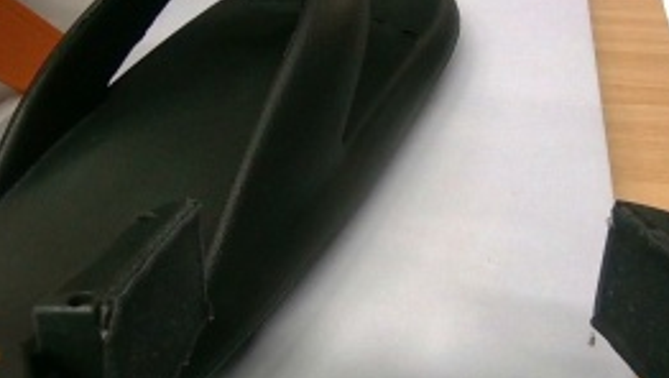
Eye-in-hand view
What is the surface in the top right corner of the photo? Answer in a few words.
A light brown wooden surface

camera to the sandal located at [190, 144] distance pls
183 mm.

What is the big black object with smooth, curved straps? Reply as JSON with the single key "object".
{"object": "sandal"}

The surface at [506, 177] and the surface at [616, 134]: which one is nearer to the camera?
The surface at [506, 177].

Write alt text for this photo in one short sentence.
A black sandal lies on a white sheet between two dark gripper fingers.

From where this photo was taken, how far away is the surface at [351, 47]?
172 mm.

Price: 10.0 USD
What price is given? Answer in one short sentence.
The price given is 10.0 USD.

